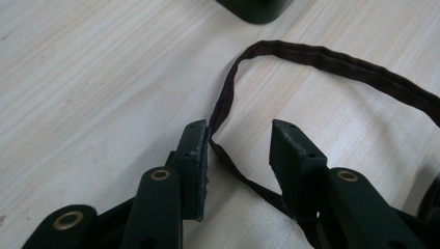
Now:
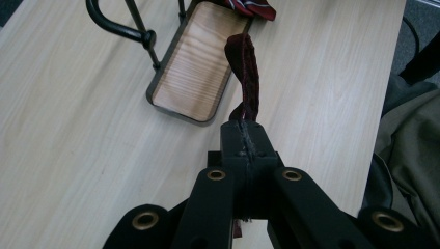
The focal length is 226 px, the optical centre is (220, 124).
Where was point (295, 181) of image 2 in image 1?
on the gripper
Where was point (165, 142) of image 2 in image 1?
[161, 27]
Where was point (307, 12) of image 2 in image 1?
out of view
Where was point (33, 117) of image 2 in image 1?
out of view
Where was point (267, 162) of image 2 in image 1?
on the gripper
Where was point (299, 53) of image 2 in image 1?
out of view
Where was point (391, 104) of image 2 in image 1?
out of view
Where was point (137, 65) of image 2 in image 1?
out of view
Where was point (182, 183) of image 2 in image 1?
[167, 117]
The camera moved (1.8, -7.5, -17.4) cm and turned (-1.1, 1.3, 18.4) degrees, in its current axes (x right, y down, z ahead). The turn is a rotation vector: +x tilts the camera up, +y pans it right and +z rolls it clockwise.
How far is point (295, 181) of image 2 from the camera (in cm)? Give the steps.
Same point in image 1: it moves with the camera, so can't triangulate
Depth ≈ 7.1 cm
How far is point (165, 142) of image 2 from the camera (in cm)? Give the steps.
Same point in image 1: (161, 27)
Lens distortion: small
Corrected for the turn = (161, 27) rotated by (1.1, -1.3, -18.4) degrees = (126, 46)
Shift in y = 46 − 142 = -96 px
Pixels from centre = 46 − 124 = -78 px
Depth = (focal length × move down − pixels from centre × move ahead) / shift = (226 × (-7.5) − (-78) × (-17.4)) / (-96) = (-1695 − 1357.2) / (-96) = -3052.2 / (-96) = 31.8 cm
